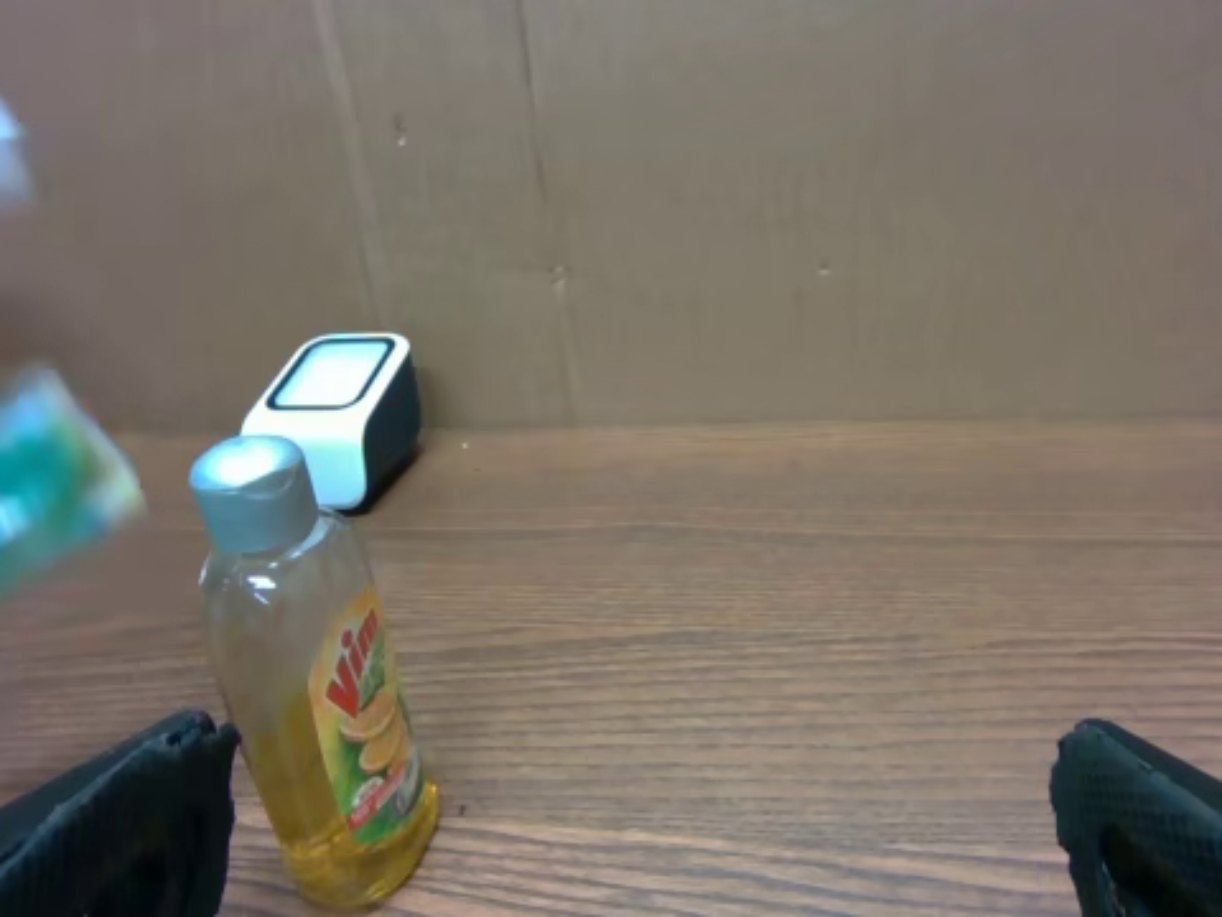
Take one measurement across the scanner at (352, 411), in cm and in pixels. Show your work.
Physical size ~ 10.9 cm
Edges: (293, 358), (409, 462)
Apparent size = sqrt((409 - 293)**2 + (462 - 358)**2) = 156 px
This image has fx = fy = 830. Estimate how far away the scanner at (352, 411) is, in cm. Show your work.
Depth = focal length * physical size / apparent size = 830 * 10.9 / 156 = 58.0 cm
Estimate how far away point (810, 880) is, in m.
0.282
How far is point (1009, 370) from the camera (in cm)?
58.9
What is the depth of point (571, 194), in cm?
58.2
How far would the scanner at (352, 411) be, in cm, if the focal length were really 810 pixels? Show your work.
Depth = focal length * physical size / apparent size = 810 * 10.9 / 156 = 56.6 cm
